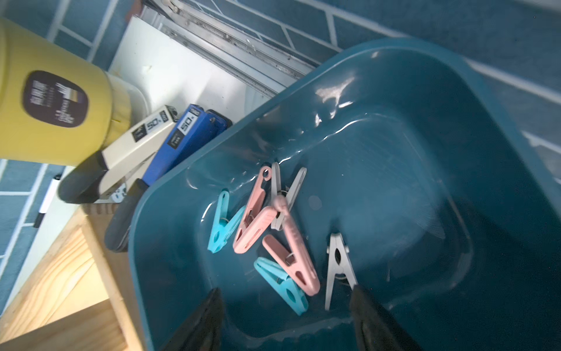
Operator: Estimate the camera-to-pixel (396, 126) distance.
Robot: 0.150 m.
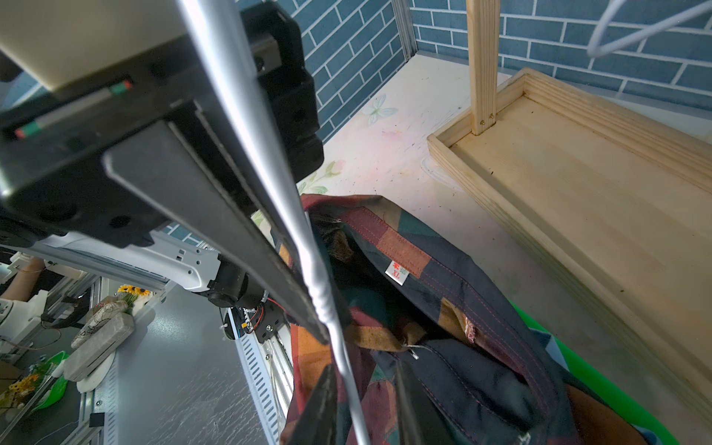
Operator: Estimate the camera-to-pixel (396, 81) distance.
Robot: 0.725 m.
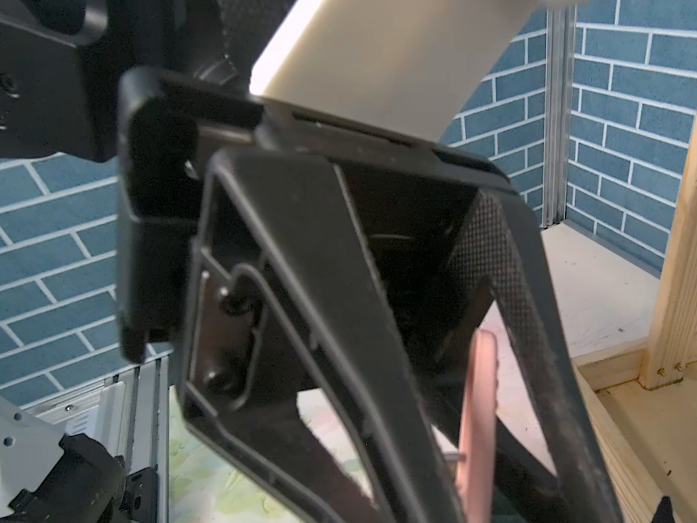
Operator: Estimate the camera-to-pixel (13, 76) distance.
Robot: 0.164 m.
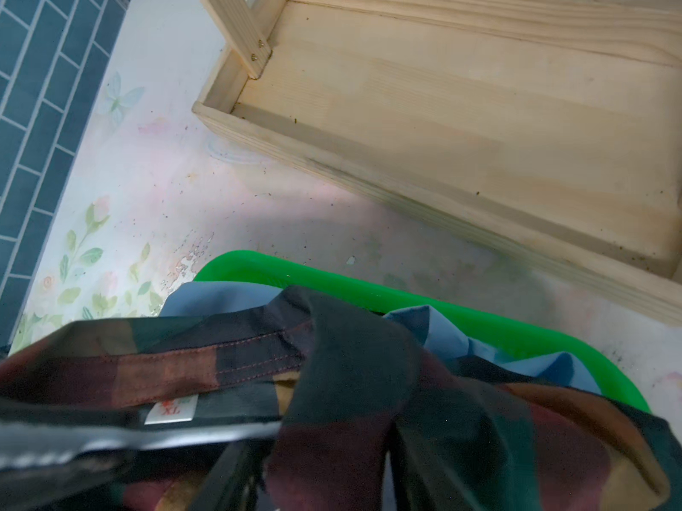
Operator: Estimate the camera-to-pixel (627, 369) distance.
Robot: 0.275 m.
